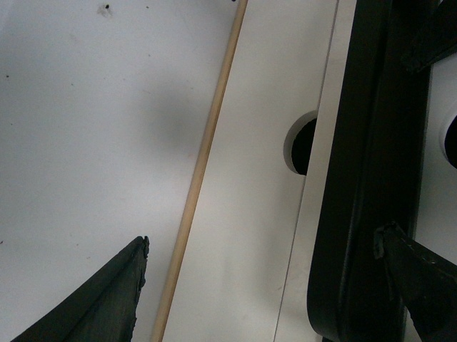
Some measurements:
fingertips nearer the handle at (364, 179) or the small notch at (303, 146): the handle
